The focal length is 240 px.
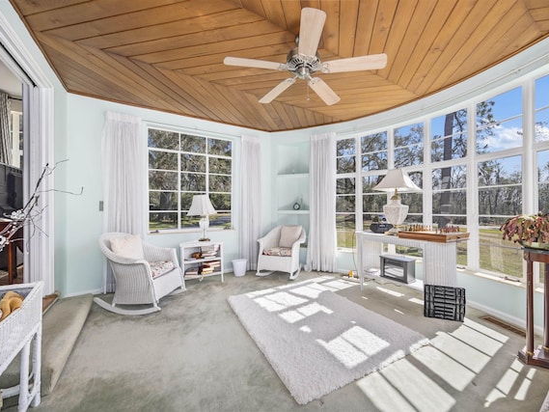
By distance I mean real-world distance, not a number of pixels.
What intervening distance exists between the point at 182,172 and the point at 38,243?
206 centimetres

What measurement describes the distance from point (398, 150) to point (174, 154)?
359cm

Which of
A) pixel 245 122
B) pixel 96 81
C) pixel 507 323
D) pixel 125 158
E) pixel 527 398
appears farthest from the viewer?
pixel 245 122

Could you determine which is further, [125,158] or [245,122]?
[245,122]

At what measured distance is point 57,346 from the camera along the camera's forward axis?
1879 millimetres

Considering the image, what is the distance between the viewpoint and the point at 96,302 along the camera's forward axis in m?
2.96

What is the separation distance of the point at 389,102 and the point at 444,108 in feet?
2.32

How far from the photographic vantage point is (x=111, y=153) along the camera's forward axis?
11.2 ft

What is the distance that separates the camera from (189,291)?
338 cm

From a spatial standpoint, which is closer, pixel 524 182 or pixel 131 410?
pixel 131 410

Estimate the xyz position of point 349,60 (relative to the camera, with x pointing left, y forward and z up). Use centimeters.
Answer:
(-58, 182, 110)

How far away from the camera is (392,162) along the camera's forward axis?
3720 millimetres

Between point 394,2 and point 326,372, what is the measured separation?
260cm

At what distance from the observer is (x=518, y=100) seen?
2408mm

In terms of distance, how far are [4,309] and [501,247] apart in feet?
13.0

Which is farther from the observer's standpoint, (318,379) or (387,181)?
(387,181)

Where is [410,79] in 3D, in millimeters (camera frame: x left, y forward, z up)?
(-1571, 2726, 1449)

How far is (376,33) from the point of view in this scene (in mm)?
1979

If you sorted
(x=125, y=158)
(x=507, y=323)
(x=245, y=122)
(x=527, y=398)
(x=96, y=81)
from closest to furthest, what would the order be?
(x=527, y=398) < (x=507, y=323) < (x=96, y=81) < (x=125, y=158) < (x=245, y=122)

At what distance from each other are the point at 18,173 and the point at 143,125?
168cm

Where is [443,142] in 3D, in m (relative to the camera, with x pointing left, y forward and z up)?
(-2.25, 3.13, 0.84)

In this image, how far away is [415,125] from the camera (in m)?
3.47

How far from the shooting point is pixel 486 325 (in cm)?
223
